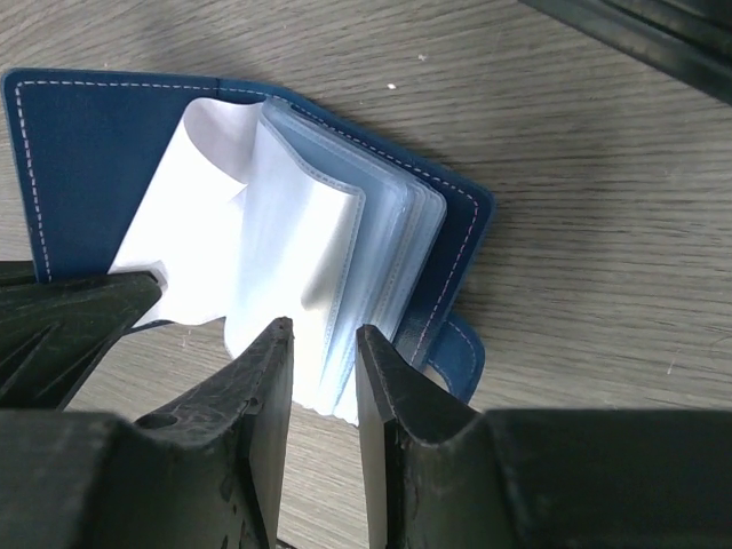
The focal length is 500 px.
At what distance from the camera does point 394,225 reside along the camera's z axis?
0.131 metres

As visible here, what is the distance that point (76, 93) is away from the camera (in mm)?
133

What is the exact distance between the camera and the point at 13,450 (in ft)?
0.102

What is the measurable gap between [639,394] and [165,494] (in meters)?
0.131

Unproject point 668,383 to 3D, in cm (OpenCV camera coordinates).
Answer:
(7.8, 2.8, 13.3)

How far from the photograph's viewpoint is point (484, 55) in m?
0.126

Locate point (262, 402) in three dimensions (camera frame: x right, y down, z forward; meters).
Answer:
(-0.018, 0.023, 0.086)

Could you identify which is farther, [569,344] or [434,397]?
[569,344]

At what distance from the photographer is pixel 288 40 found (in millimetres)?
153

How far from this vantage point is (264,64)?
6.35 inches

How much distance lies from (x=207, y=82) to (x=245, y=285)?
0.068 m

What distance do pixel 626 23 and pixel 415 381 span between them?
70 mm

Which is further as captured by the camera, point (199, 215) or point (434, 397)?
point (199, 215)

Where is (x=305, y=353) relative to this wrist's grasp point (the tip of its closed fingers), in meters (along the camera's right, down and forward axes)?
(-0.007, 0.009, 0.016)

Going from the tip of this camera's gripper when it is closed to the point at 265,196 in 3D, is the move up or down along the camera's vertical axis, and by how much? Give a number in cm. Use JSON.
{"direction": "up", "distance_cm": 4.2}

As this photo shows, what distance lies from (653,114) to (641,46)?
0.040 meters

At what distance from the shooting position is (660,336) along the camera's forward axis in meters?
0.130

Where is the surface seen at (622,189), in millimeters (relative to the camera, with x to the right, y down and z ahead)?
(61, -20, 122)

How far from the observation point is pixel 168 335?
254 millimetres

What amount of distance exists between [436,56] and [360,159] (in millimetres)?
33

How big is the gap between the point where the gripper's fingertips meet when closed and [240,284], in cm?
4.5

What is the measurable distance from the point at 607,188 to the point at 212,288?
0.137 metres

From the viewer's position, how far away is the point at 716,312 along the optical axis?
121 millimetres

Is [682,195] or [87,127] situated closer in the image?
[682,195]

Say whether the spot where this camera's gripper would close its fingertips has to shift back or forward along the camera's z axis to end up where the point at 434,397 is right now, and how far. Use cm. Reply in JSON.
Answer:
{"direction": "back", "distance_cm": 6.0}

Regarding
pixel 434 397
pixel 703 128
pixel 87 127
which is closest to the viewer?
pixel 434 397

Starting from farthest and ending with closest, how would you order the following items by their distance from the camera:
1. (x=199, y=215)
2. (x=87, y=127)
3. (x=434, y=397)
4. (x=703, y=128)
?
(x=199, y=215) > (x=87, y=127) > (x=703, y=128) > (x=434, y=397)
